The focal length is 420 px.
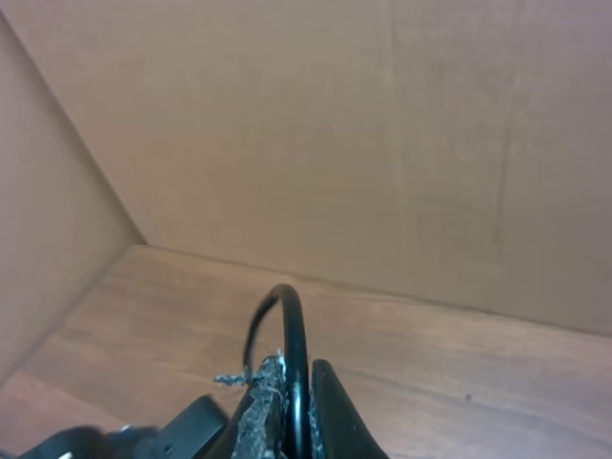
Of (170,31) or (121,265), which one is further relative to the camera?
(121,265)

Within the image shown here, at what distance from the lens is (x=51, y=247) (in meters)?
0.914

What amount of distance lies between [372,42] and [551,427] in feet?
1.815

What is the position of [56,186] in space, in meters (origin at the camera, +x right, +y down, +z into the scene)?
(-0.546, -0.094, 0.901)

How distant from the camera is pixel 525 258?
0.590m

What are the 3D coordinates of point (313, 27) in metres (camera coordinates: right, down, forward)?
(0.008, -0.239, 0.486)

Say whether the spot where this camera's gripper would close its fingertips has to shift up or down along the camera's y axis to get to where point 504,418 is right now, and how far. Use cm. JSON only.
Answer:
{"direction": "down", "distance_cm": 23.2}

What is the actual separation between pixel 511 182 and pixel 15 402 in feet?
3.204

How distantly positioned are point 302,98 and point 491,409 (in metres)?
0.515

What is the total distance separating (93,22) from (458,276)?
2.288ft

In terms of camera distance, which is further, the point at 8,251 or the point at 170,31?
the point at 8,251

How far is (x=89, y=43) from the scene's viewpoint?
66.3 centimetres

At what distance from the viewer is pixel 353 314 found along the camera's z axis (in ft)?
2.524

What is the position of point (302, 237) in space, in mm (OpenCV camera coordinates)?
(-6, 15, 777)

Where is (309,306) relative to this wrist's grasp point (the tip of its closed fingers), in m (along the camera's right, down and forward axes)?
(0.007, 0.116, 0.714)

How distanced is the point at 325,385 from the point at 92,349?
3.083 feet

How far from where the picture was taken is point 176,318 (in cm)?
87.5

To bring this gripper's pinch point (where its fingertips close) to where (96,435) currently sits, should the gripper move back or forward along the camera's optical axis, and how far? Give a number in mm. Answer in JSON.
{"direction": "forward", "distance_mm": 197}

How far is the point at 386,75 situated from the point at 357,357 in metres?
0.455

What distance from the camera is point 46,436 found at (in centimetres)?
74.5

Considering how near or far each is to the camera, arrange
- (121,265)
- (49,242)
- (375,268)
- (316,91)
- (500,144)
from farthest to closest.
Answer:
(121,265) > (49,242) > (375,268) > (316,91) > (500,144)

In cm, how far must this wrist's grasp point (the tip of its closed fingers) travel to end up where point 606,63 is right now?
45.2

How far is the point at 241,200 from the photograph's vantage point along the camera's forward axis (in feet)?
2.550

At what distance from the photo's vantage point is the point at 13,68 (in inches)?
30.77

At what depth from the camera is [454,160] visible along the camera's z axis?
1.738 feet

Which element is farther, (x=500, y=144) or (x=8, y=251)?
(x=8, y=251)

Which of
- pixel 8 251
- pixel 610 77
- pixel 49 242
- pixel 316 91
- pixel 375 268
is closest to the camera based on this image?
pixel 610 77
